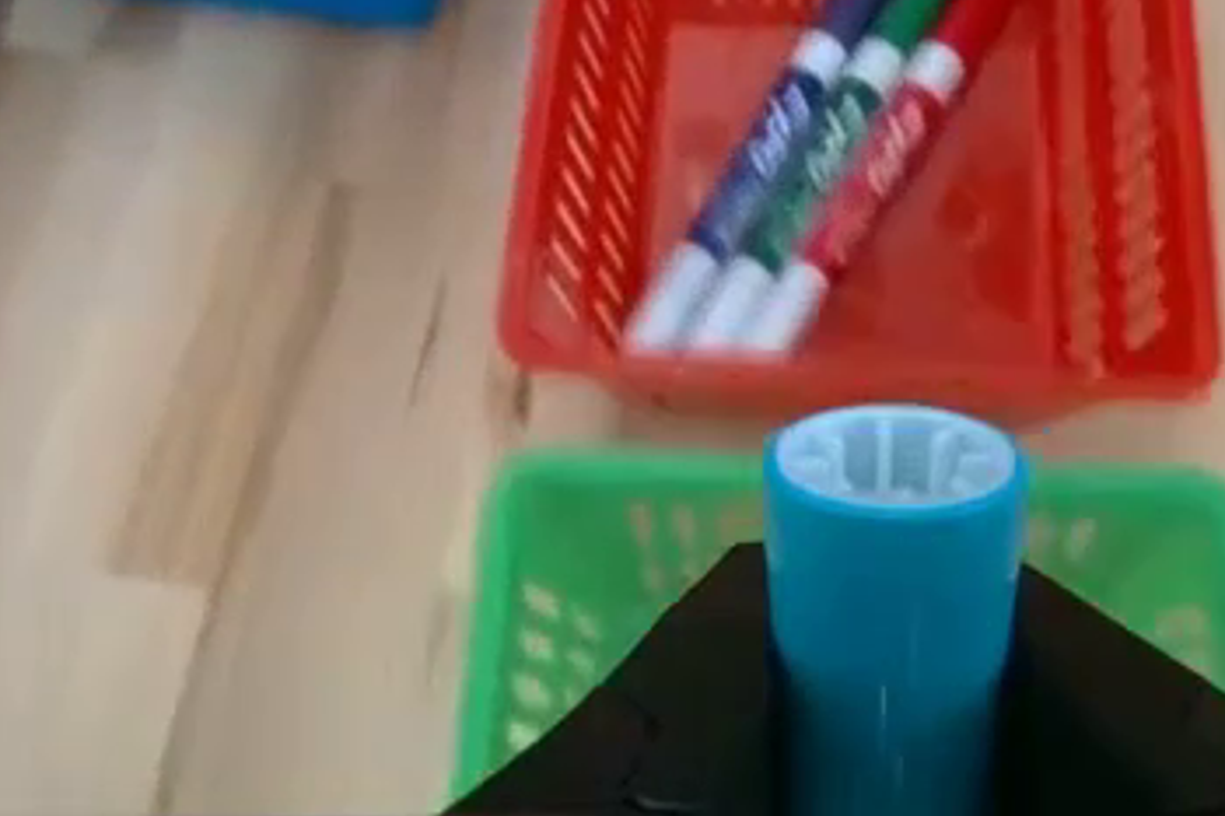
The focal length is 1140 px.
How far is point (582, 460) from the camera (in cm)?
17.0
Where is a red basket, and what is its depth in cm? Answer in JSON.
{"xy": [1023, 302], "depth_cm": 23.7}
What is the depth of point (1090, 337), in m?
0.216
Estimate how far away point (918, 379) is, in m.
0.177
